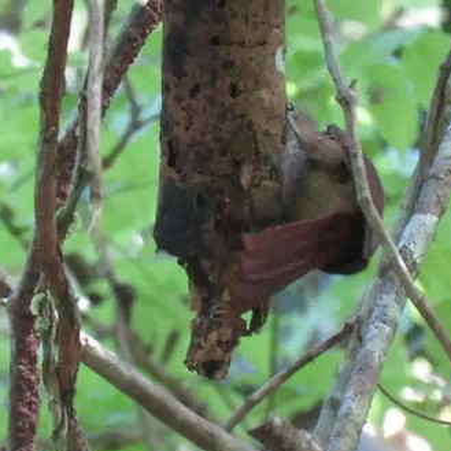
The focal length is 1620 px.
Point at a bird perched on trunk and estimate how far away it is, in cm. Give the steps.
Location: (309, 220)
Edge pixels: (251, 324), (347, 137)
Size in the image = sqrt((347 - 251)**2 + (324 - 137)**2) = 210 px
True size ~ 11.5 cm
Depth = focal length * true size / size in the image = 1620 * 11.5 / 210 = 88.7 cm
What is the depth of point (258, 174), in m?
0.870
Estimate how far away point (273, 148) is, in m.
0.874
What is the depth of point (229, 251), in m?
0.875
